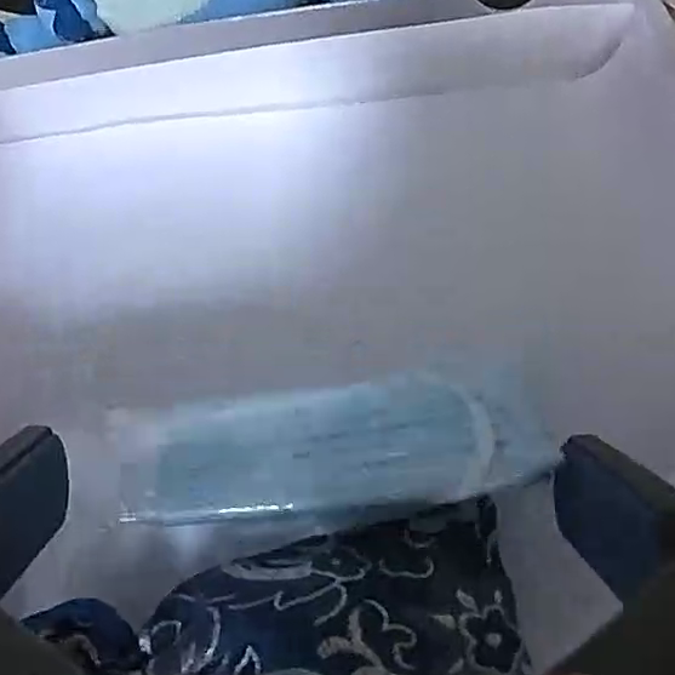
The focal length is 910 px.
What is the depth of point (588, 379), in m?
0.18
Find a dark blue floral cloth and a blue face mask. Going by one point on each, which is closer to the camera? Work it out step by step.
Dark blue floral cloth: pixel (406, 598), depth: about 13.8 cm
Blue face mask: pixel (413, 439), depth: about 16.4 cm
Compare the depths: 13.8 < 16.4
Closer to the camera: dark blue floral cloth
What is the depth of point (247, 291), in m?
0.21
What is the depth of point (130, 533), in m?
0.18
